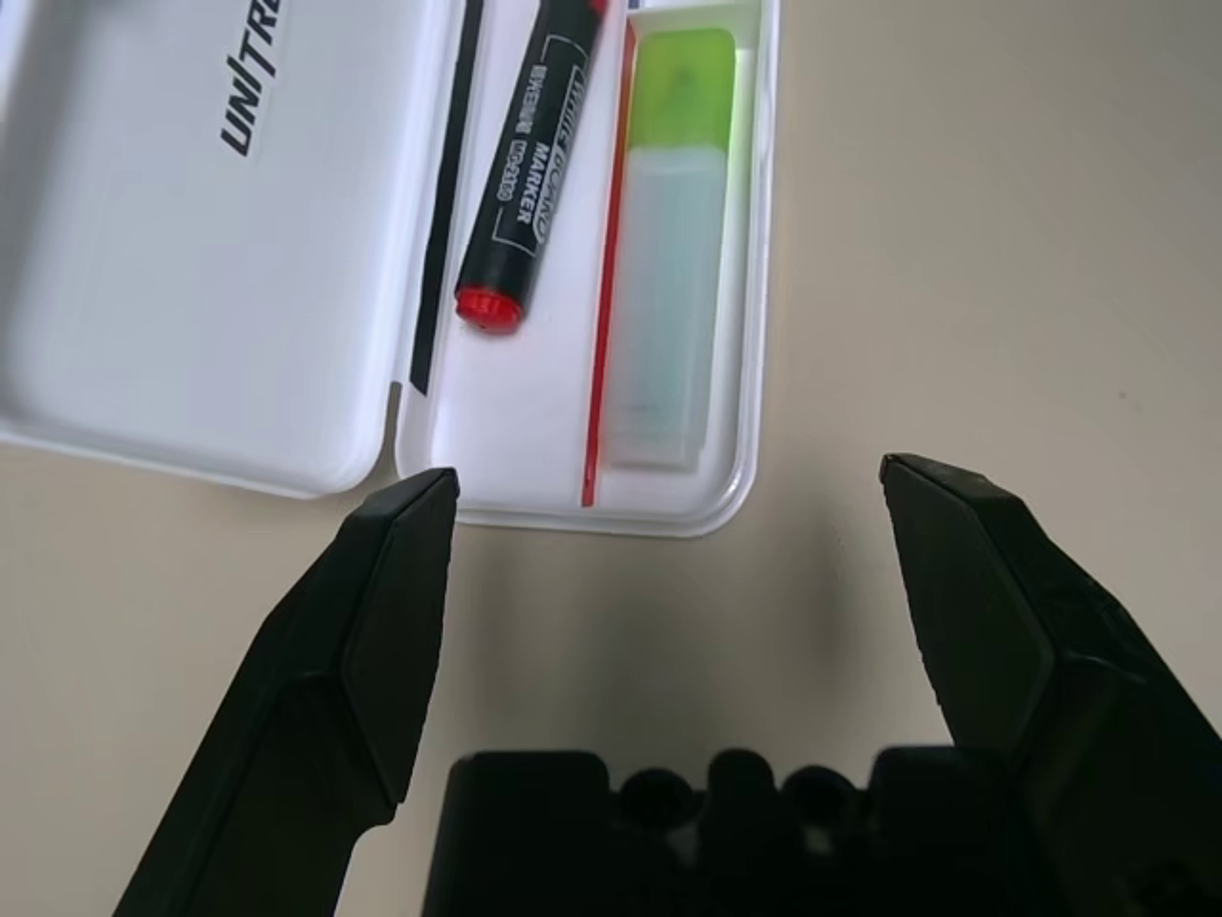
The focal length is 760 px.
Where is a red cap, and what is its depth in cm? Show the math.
Location: (493, 314)
Opposite edges: (459, 301), (519, 321)
Span in the image = √((519 - 459)² + (321 - 301)²) = 63 px
Actual span ≈ 1.5 cm
Depth = focal length × actual span / span in the image = 760 × 1.5 / 63 = 18.1 cm
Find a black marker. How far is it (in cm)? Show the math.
Location: (516, 218)
Opposite edges: (496, 151), (564, 171)
Span in the image = √((564 - 496)² + (171 - 151)²) = 71 px
Actual span ≈ 1.8 cm
Depth = focal length × actual span / span in the image = 760 × 1.8 / 71 = 19.3 cm
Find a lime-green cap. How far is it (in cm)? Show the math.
Location: (684, 67)
Opposite edges: (634, 84), (731, 91)
Span in the image = √((731 - 634)² + (91 - 84)²) = 97 px
Actual span ≈ 2.5 cm
Depth = focal length × actual span / span in the image = 760 × 2.5 / 97 = 19.6 cm
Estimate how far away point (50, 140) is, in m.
0.138
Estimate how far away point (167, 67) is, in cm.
15.5
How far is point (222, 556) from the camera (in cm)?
20.0
